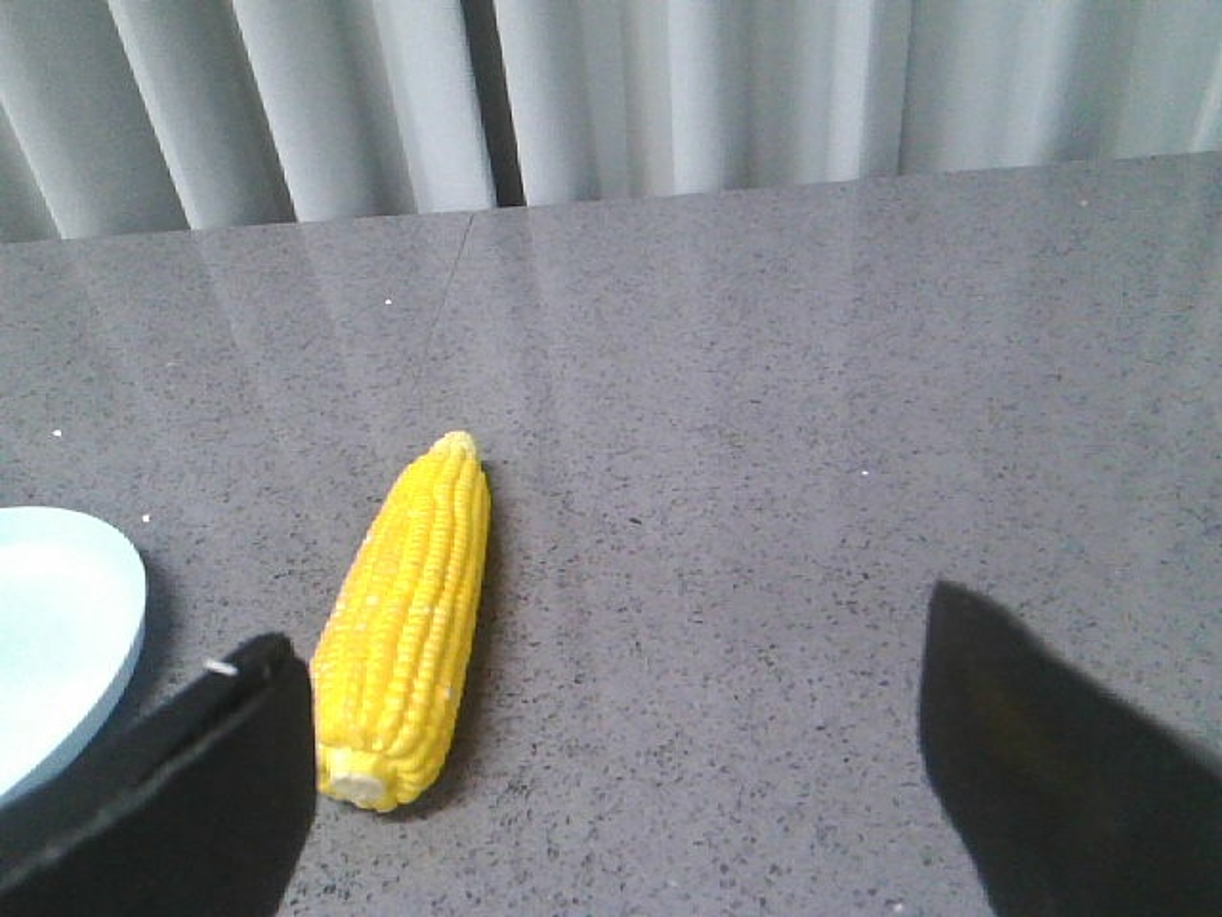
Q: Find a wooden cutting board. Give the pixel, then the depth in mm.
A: I can't spot any wooden cutting board.
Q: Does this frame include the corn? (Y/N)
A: Y
